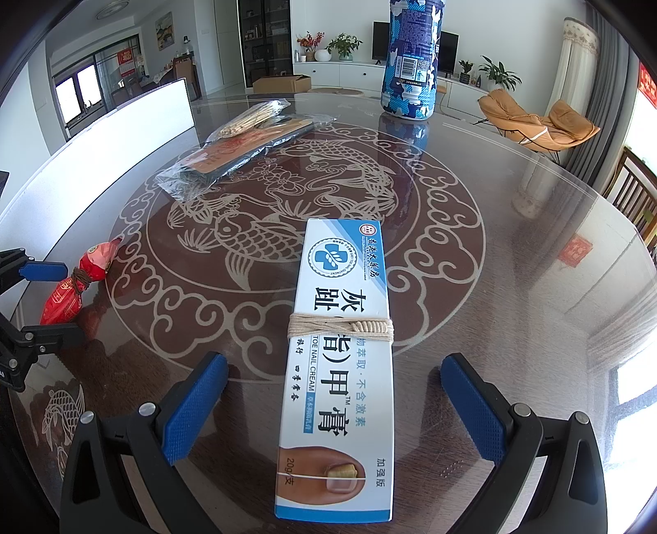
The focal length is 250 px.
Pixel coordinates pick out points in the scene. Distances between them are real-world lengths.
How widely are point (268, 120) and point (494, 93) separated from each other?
6.706 ft

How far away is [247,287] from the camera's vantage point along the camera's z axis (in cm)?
14.2

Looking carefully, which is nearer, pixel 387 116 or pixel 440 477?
pixel 440 477

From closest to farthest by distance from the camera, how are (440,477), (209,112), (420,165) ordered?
1. (440,477)
2. (420,165)
3. (209,112)

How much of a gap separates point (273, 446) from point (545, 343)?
167mm

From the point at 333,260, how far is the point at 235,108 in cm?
48.6

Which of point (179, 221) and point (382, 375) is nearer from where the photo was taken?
point (382, 375)

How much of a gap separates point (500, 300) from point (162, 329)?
0.683 ft

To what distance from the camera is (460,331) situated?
0.124 meters

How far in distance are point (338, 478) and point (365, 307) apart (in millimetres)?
69

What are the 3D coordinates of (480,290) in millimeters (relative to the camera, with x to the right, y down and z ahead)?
(93, 5, 140)

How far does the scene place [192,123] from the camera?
0.342 meters

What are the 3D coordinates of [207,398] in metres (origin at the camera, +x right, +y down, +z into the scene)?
(-0.052, 0.048, 0.087)

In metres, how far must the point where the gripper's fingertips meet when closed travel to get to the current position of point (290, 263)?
0.059

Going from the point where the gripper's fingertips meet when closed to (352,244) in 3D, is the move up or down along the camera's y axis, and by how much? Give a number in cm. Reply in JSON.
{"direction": "up", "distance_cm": 5.5}

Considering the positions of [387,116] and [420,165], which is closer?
[420,165]

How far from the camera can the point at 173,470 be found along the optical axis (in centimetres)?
4.2

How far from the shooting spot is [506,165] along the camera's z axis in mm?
256

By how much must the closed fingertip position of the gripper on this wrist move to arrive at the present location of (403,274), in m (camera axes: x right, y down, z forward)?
(0.041, -0.041, 0.018)

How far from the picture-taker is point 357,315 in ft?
0.342

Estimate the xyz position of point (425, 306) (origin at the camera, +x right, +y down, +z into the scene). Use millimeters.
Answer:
(52, 14, 134)

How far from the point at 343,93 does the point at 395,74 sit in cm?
241.0

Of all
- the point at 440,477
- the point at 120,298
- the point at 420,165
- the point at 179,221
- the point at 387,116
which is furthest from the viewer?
the point at 387,116

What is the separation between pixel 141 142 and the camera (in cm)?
26.6

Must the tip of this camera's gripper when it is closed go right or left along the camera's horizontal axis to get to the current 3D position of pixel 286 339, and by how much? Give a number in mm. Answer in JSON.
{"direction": "left", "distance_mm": 24}

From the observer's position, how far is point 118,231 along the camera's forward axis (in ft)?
0.590

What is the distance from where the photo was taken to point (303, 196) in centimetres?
19.3
